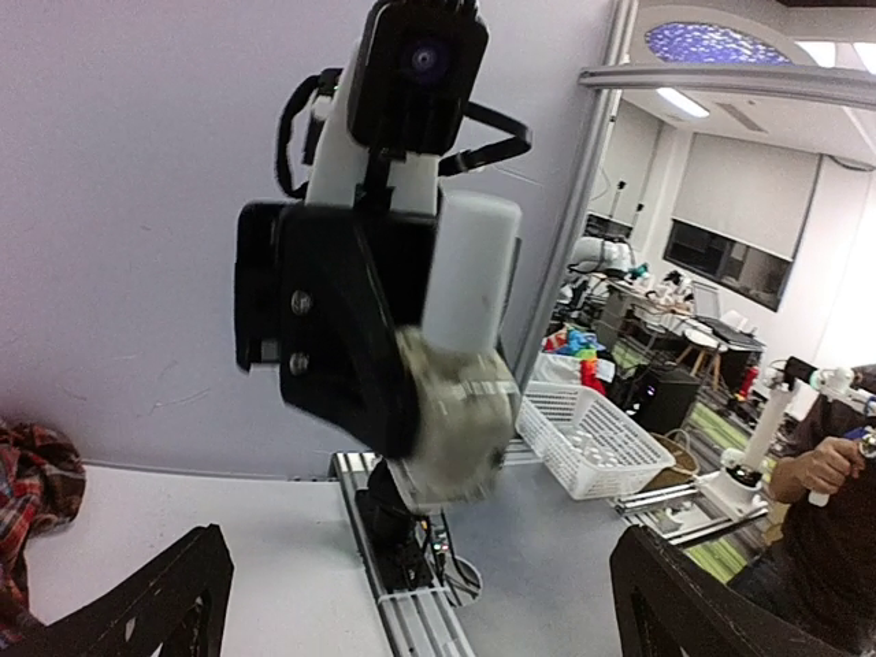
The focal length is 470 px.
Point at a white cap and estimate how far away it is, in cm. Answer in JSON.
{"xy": [479, 225], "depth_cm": 8.2}
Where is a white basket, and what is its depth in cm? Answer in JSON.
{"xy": [622, 434], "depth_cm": 98.1}
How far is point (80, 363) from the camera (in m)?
0.564
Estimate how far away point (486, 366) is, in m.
0.093
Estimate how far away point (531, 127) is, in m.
0.654
